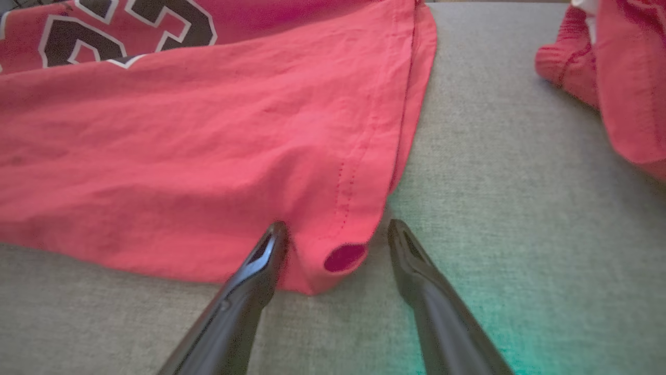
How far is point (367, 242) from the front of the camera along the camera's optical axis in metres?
0.086

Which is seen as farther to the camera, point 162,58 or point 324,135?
point 162,58

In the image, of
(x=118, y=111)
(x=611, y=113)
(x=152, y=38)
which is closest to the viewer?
(x=611, y=113)

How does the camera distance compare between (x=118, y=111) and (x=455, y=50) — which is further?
(x=455, y=50)

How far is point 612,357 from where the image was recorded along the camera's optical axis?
73 millimetres

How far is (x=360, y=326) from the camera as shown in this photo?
3.33 inches

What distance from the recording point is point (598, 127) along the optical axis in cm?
11.6

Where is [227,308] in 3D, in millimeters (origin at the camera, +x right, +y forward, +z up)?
(-28, 68, -27)

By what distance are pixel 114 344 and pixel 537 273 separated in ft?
0.504

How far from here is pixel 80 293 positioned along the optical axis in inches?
4.00

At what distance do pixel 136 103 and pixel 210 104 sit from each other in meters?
0.039

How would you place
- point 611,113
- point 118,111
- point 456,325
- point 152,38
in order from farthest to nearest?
point 152,38
point 118,111
point 611,113
point 456,325

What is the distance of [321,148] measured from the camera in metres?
0.102

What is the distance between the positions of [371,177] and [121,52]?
182 millimetres

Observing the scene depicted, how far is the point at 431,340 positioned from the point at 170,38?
8.71 inches

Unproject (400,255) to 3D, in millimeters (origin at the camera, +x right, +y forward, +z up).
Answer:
(23, 86, -16)

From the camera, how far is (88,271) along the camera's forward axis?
0.106 metres

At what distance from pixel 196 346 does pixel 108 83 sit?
0.500 feet

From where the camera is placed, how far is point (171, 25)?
163 millimetres

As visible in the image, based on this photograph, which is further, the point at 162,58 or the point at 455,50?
the point at 455,50

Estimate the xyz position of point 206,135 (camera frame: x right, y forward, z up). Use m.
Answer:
(-0.060, 0.120, 0.034)

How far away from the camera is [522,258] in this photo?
0.090m

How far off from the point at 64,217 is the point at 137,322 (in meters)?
0.054
